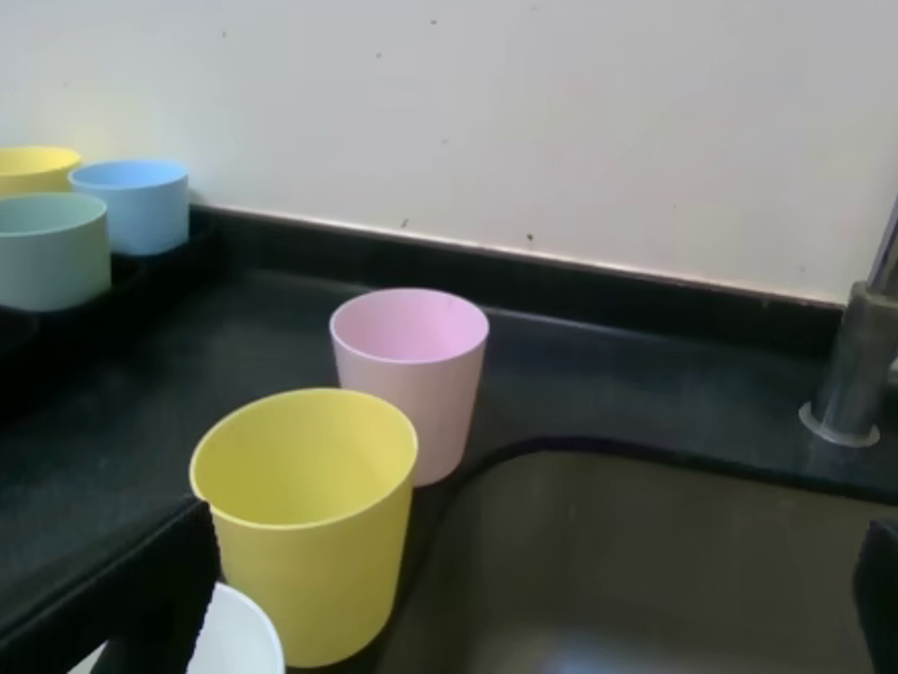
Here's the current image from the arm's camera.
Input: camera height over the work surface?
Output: approx. 9.3in
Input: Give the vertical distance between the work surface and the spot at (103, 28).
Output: approx. 6.6in
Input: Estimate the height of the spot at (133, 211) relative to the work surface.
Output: approx. 2.7in
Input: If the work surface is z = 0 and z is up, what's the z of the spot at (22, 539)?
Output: approx. 0.0in
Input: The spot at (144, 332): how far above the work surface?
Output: approx. 0.0in
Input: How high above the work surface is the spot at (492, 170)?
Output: approx. 4.0in
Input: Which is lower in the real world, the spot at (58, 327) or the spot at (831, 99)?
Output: the spot at (58, 327)
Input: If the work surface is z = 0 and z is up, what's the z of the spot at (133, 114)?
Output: approx. 4.2in
